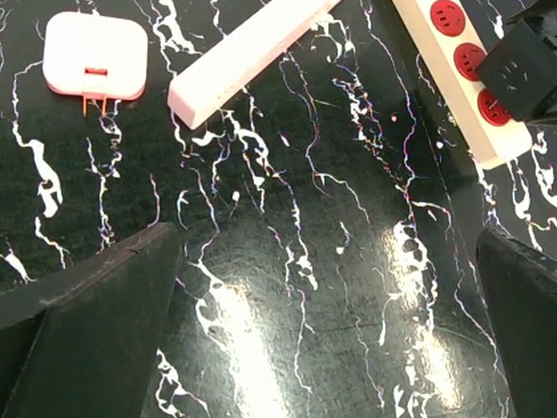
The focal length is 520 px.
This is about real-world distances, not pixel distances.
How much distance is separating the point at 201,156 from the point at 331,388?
0.637 ft

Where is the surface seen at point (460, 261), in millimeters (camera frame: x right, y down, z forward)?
(156, 45, 433)

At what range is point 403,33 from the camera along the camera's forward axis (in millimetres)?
458

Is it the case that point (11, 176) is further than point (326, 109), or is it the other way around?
point (326, 109)

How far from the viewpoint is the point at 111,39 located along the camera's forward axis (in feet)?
1.198

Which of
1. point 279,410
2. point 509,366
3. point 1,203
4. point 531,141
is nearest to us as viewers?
point 509,366

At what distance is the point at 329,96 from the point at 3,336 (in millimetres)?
374

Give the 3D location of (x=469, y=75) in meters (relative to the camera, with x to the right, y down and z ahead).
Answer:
(0.167, -0.117, 0.432)

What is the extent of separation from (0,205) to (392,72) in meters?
0.317

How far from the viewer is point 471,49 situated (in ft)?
1.435

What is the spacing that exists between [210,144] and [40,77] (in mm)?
122

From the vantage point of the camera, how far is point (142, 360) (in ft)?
0.428

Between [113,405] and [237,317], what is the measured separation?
0.263m

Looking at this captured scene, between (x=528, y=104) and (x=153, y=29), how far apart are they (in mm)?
295

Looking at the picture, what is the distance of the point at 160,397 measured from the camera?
35.3 cm

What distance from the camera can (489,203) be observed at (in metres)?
0.452

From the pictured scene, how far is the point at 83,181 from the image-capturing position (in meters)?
0.362

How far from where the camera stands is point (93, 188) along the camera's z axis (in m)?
0.364

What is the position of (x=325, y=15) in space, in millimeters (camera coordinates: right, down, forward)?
(40, -168, 438)

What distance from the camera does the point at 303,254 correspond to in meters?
0.396

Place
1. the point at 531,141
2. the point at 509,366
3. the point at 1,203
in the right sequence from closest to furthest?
the point at 509,366
the point at 1,203
the point at 531,141

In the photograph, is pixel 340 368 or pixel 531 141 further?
pixel 531 141

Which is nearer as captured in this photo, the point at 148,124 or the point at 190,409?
the point at 190,409
